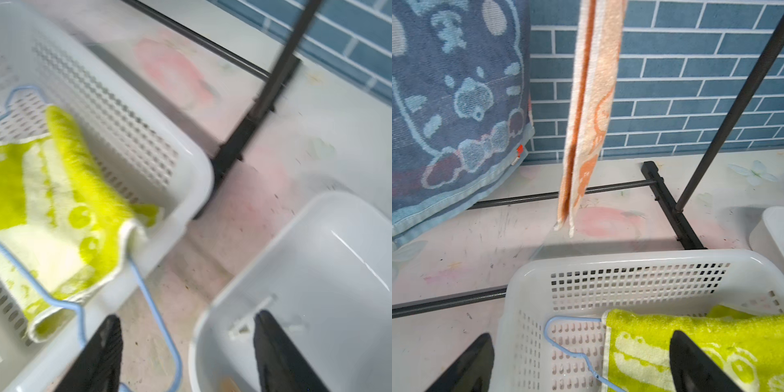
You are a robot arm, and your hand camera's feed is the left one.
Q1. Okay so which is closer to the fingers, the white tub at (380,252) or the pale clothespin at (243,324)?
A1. pale clothespin

